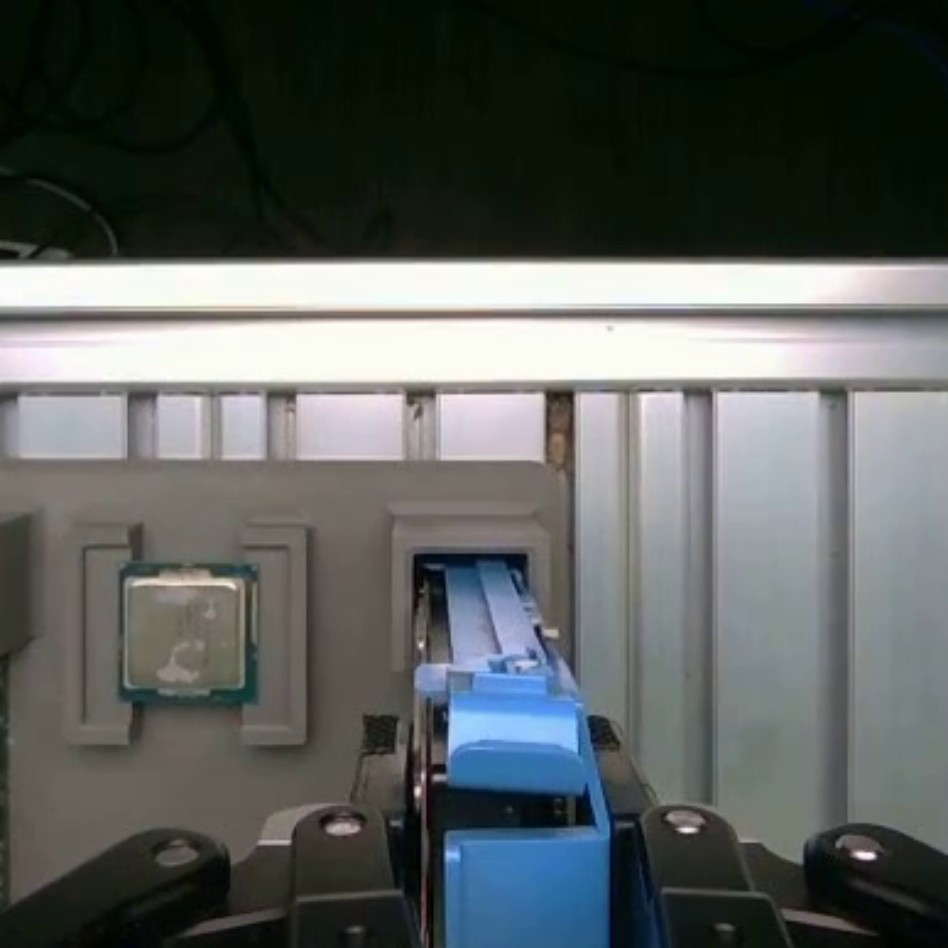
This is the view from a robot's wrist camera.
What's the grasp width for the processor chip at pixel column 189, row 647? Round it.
3 cm
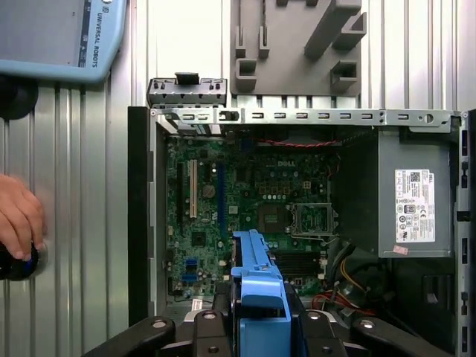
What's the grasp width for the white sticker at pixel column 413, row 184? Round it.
4 cm
